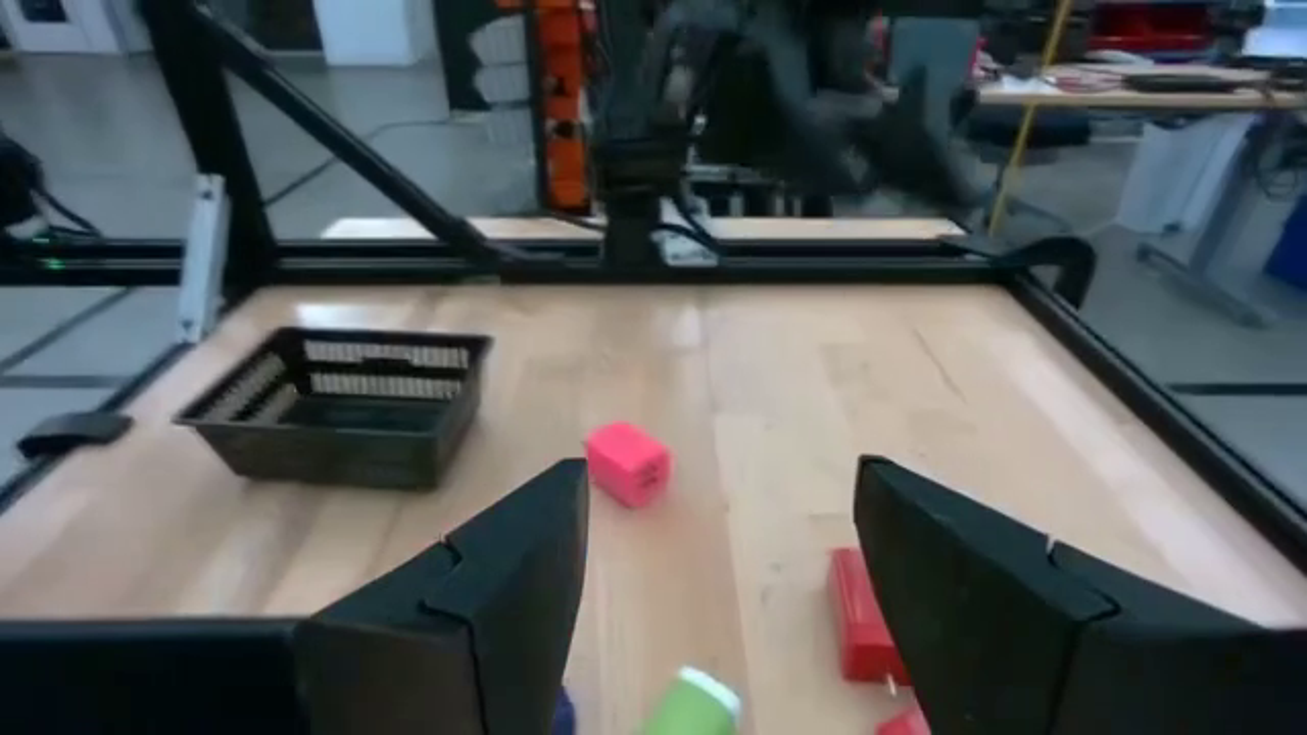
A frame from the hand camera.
Question: What distance separates the red plug-like block seen at (868, 654) from the camera? In centimeters, please. Digits only.
Answer: 28.4

Question: With the gripper opened to 3.6 centimetres, will the pink block seen at (627, 458) fit between the fingers? Write 1 for yes and 0 for no.
Answer: 0

